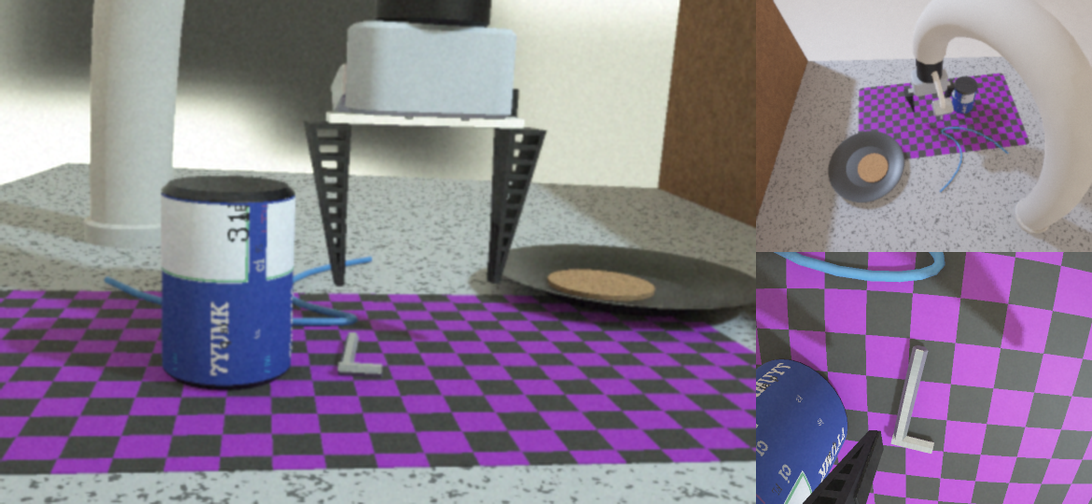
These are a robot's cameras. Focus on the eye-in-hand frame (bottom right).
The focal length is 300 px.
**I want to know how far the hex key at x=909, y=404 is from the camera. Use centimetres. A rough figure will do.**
16

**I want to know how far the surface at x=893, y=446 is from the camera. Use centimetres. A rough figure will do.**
19

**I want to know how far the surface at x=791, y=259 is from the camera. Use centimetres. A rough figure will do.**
14

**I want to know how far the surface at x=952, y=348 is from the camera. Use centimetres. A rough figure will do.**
15

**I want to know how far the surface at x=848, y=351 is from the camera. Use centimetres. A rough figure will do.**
16

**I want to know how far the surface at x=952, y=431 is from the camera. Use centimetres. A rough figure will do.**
18

